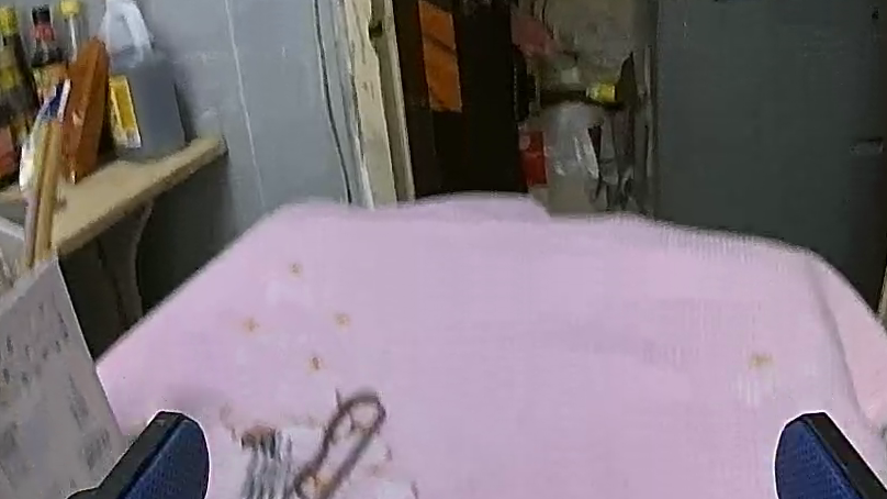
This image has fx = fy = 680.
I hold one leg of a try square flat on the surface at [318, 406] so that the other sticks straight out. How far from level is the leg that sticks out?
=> approx. 90°
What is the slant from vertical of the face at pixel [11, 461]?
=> approx. 2°
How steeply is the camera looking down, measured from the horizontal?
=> approx. 27°
